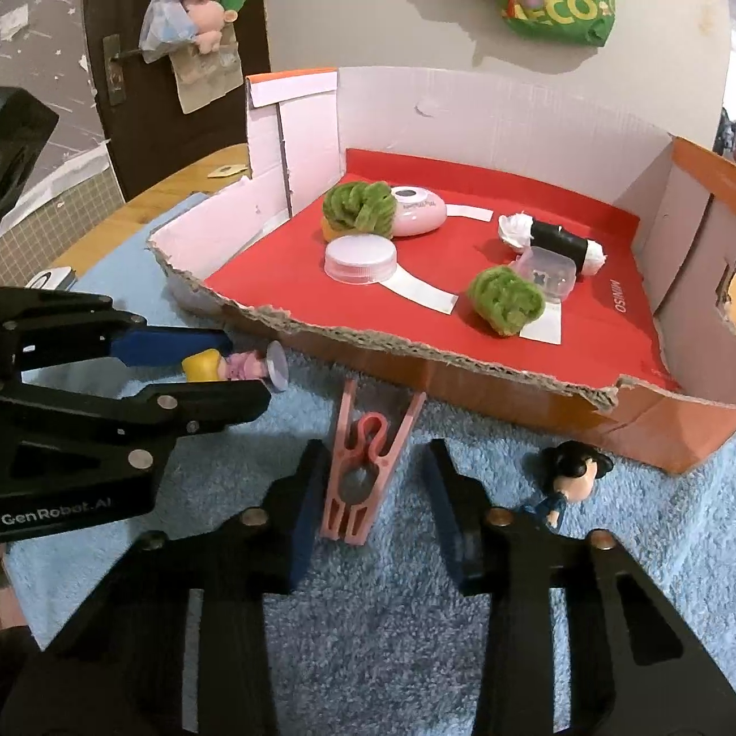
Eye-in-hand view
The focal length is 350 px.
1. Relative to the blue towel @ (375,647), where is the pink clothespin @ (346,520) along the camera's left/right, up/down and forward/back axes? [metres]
left: 0.009 m, up: 0.035 m, forward: 0.027 m
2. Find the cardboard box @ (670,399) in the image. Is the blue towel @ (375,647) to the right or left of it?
left
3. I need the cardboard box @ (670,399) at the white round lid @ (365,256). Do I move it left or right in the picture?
left
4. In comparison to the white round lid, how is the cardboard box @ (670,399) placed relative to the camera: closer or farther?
closer
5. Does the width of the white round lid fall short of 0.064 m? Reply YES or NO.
YES
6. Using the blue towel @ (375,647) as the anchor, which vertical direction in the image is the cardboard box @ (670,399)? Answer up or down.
up
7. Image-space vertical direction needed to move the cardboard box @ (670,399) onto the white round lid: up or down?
up
